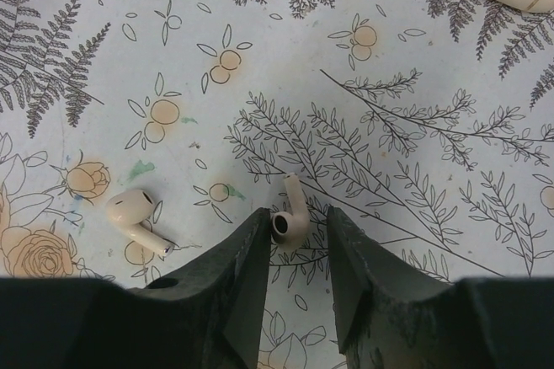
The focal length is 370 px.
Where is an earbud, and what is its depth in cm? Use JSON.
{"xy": [290, 224], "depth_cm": 14.1}
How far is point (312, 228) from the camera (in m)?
0.15
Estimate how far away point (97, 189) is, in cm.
15.7
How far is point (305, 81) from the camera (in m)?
0.16
